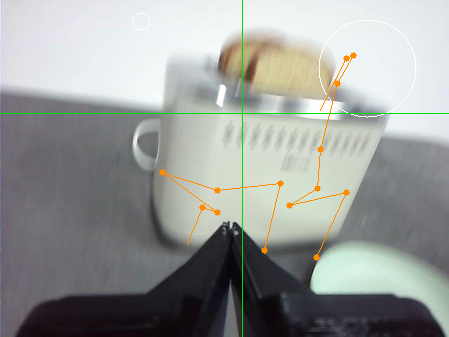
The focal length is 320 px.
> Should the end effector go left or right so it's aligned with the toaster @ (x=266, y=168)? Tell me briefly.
The toaster @ (x=266, y=168)? right.
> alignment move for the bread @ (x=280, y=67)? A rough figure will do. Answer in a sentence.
The move is 0.05 meters to the right and 0.05 meters up.
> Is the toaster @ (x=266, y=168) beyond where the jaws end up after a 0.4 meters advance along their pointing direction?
Nope.
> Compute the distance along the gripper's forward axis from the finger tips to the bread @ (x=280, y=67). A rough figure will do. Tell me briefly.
About 0.23 meters along the axis.
